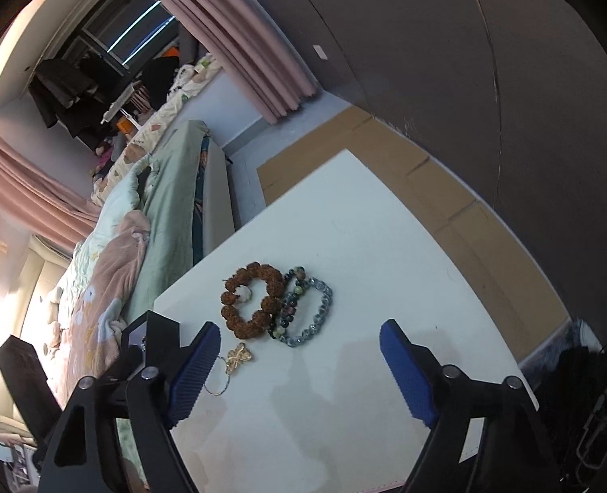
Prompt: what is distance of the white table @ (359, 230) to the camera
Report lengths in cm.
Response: I'd estimate 25.3 centimetres.

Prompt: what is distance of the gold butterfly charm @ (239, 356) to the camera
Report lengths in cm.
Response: I'd estimate 25.0 centimetres.

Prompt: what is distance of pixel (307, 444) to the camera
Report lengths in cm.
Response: I'd estimate 16.7 centimetres.

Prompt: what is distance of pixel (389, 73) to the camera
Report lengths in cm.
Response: I'd estimate 65.0 centimetres.

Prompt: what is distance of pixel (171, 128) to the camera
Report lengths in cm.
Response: I'd estimate 142.2 centimetres.

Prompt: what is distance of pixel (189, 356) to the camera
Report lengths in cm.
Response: I'd estimate 8.2 centimetres.

